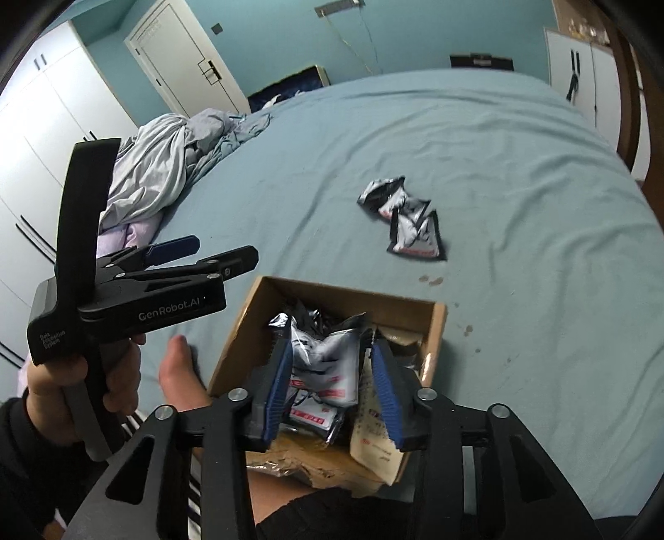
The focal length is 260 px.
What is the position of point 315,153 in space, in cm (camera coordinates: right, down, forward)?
(-3.0, -27.0, 49.3)

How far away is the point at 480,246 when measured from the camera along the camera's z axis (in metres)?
0.237

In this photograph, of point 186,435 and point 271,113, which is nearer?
point 186,435

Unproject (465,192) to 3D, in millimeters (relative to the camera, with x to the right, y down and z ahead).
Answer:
(176, -116, 286)

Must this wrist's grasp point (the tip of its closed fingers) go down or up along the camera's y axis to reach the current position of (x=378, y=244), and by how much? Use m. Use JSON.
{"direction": "up", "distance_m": 0.079}

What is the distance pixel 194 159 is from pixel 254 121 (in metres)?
0.329

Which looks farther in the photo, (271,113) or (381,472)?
(271,113)

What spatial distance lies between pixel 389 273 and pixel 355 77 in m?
1.809

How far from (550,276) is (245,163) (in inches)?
28.29

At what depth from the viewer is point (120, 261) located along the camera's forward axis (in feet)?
0.537

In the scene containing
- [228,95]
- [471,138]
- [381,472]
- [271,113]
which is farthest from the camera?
[228,95]

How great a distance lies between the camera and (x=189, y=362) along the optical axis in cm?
29.0

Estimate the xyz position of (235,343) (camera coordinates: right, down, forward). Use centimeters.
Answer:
(-9.3, 6.1, 23.7)

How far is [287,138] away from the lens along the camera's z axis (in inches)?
24.58

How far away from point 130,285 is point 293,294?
0.504ft

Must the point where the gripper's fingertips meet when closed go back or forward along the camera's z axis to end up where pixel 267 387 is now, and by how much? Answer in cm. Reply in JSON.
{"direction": "back", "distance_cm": 4.8}

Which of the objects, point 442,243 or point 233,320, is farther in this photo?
point 233,320

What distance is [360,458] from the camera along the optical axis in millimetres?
135

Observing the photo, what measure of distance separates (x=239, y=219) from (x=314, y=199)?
0.519 ft

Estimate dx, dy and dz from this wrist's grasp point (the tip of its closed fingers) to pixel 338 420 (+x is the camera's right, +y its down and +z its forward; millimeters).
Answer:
(5, 60, 30)

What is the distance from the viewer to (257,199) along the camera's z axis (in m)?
0.468

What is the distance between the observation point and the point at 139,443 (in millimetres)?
49

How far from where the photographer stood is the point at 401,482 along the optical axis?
15.3 cm

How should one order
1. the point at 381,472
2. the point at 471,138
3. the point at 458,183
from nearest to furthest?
the point at 381,472 < the point at 458,183 < the point at 471,138

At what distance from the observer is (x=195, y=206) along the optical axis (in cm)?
60.7

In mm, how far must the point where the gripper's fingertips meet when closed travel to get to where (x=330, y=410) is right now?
63

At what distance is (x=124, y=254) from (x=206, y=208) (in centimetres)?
42.8
